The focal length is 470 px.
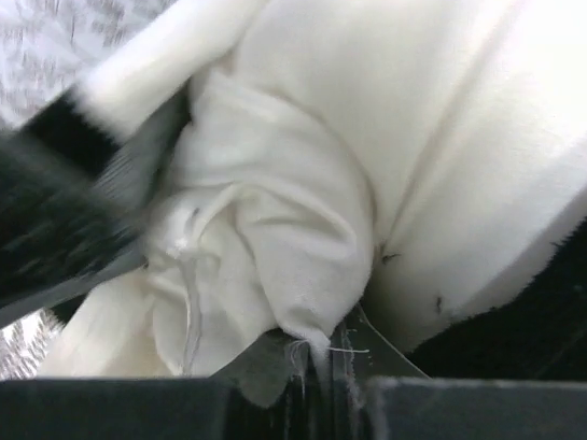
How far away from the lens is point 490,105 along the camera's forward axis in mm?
135

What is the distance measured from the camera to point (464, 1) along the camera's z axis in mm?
132

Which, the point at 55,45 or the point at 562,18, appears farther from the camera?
the point at 55,45

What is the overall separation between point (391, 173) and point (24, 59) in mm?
265

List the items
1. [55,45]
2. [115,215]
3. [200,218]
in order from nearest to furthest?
[115,215]
[200,218]
[55,45]

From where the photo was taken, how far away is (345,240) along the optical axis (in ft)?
0.383

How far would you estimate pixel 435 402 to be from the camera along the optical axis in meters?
0.032

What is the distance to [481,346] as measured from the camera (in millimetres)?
150

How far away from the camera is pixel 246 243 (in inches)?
4.81

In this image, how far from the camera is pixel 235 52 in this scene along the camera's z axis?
129 millimetres

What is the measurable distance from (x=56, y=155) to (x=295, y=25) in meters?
0.073

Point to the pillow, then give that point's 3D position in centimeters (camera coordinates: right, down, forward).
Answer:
[295, 190], at (0.1, -0.7, 12.0)

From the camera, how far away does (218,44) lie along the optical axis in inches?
4.75

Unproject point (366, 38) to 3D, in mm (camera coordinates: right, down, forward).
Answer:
(21, -53, 136)

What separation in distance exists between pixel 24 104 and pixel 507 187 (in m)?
0.285

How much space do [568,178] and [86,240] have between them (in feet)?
0.428

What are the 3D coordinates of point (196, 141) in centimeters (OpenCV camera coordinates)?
(-2.6, -2.1, 13.0)

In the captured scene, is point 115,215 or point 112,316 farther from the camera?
point 112,316
